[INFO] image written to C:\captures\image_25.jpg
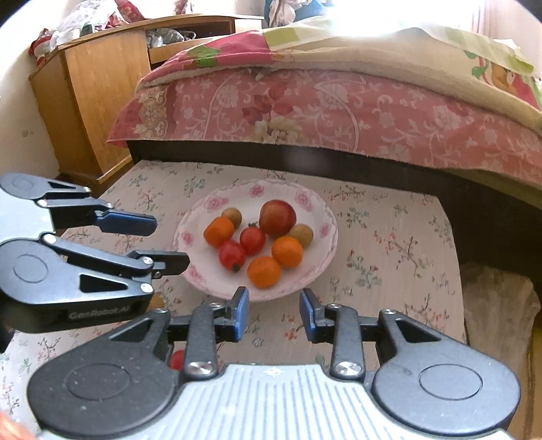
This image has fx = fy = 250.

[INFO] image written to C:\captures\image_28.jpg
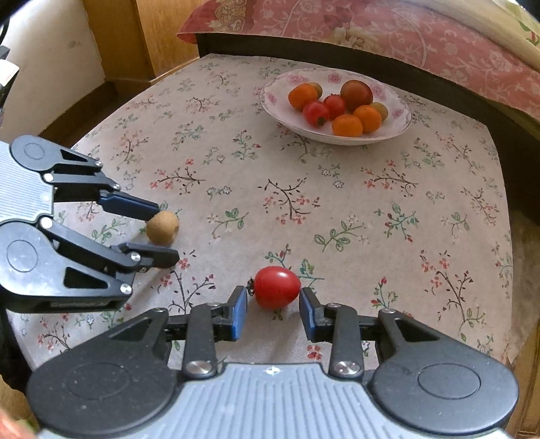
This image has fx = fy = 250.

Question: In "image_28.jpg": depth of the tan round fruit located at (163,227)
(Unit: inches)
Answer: 7.3 inches

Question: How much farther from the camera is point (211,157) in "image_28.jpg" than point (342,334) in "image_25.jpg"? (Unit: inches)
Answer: 7.1 inches

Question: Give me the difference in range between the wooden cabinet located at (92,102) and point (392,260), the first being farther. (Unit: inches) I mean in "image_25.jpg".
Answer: 12.4 inches

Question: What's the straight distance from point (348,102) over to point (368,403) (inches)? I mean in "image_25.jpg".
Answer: 13.6 inches

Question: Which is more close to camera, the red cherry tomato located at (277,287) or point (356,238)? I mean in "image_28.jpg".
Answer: The red cherry tomato located at (277,287)

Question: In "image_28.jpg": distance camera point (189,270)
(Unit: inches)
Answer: 7.4 inches

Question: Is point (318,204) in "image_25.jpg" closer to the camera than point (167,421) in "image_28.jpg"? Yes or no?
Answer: No

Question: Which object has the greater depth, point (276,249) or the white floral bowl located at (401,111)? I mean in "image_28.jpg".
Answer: The white floral bowl located at (401,111)

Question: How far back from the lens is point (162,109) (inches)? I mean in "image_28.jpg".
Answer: 12.6 inches

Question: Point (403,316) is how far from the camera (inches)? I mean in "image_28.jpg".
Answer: 3.2 inches

